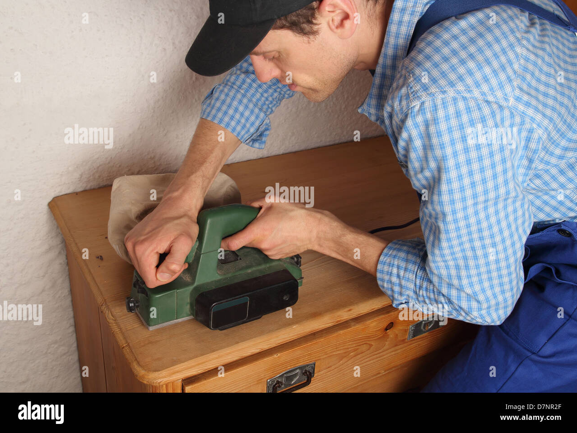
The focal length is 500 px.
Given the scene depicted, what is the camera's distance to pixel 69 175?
1.11m

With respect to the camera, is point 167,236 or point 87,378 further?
point 87,378

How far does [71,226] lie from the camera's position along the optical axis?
40.3 inches

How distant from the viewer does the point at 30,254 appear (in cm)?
113

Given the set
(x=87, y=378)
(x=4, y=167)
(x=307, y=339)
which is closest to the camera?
(x=307, y=339)

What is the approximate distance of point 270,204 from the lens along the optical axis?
874mm

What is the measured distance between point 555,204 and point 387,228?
339 mm

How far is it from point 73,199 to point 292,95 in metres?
0.53

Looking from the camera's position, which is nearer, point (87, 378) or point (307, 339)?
point (307, 339)

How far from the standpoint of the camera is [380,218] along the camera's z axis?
1.12 metres

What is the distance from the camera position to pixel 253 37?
70 centimetres

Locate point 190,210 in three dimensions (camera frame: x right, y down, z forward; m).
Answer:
(-0.17, -0.01, 0.88)

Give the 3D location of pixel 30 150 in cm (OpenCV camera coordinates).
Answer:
(-53, -14, 104)

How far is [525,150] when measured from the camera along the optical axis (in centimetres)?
70

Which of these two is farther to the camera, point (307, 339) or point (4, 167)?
point (4, 167)

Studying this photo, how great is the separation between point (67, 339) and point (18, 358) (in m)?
0.11

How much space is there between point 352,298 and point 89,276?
47cm

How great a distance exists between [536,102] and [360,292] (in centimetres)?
41

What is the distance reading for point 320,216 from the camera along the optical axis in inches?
35.0

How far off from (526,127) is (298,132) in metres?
0.81

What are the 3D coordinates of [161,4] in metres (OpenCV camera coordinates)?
(-0.27, -0.45, 1.07)

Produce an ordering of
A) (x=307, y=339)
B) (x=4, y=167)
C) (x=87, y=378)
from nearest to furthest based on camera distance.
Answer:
(x=307, y=339)
(x=4, y=167)
(x=87, y=378)

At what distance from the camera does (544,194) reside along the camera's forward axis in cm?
81
